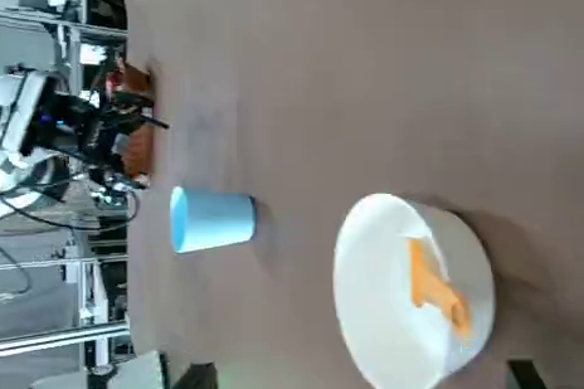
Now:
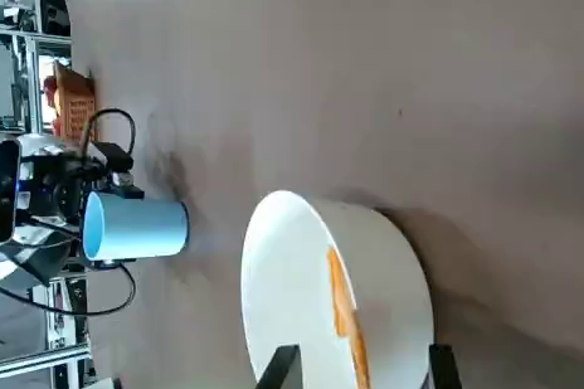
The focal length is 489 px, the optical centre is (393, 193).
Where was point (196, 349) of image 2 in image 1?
[258, 324]
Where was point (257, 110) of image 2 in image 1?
[338, 122]
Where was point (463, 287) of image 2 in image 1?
[521, 273]
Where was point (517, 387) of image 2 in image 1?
[561, 347]
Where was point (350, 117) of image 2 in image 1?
[429, 137]
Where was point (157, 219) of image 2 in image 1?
[230, 211]
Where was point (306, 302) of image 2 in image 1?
[385, 282]
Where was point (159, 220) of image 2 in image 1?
[231, 212]
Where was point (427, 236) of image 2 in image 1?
[493, 233]
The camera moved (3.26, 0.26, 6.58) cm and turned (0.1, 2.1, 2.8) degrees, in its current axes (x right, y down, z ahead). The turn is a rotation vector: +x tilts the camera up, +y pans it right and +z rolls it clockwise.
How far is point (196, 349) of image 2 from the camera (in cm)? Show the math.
Match in image 1: (258, 324)
Lens distortion: small
With the camera's turn undone = (258, 324) rotated by (-0.1, -2.1, -2.8) degrees = (245, 333)
Parallax in x = 245 - 196 = 49 px
Pixels from centre = 245 - 393 = -148 px
Depth = (focal length · move right - pixels from centre · move ahead) / parallax = (489 · 3.26 - (-148) · 6.58) / 49 = (1594.14 - (-973.84)) / 49 = 2567.98 / 49 = 52.4 cm
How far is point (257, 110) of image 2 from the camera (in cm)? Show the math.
Match in image 1: (338, 122)
Lens distortion: small
With the camera's turn undone = (338, 122) rotated by (-0.1, -2.1, -2.8) degrees = (316, 126)
Parallax in x = 316 - 257 = 59 px
Pixels from centre = 316 - 393 = -77 px
Depth = (focal length · move right - pixels from centre · move ahead) / parallax = (489 · 3.26 - (-77) · 6.58) / 59 = (1594.14 - (-506.66)) / 59 = 2100.8 / 59 = 35.6 cm
